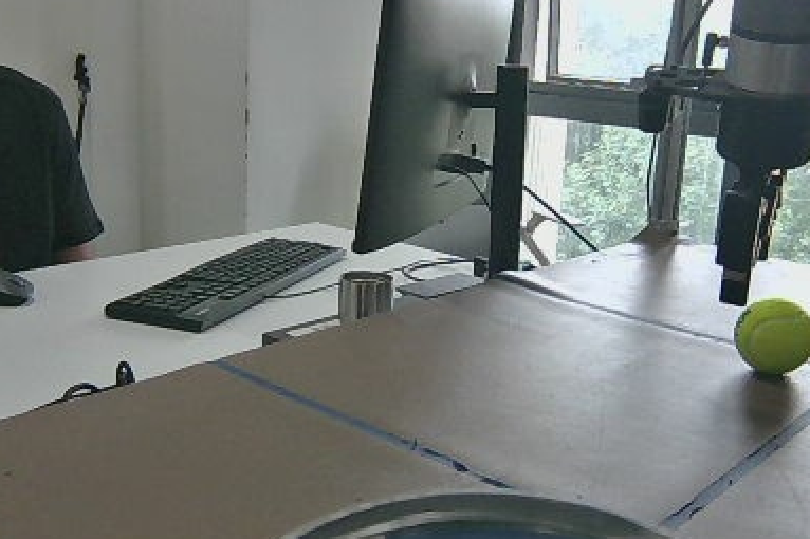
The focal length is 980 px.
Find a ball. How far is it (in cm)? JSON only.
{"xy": [775, 332], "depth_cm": 83.5}
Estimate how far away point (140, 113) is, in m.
2.658
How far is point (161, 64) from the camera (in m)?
2.581
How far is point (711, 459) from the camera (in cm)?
68.2
